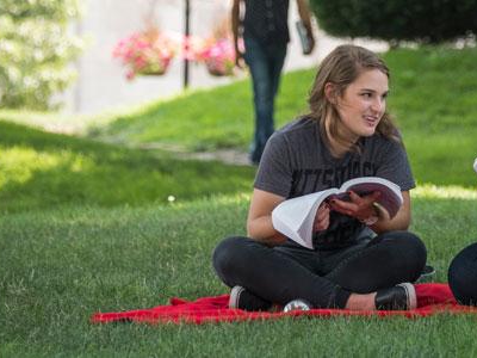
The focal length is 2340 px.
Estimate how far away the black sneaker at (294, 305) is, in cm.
764.2
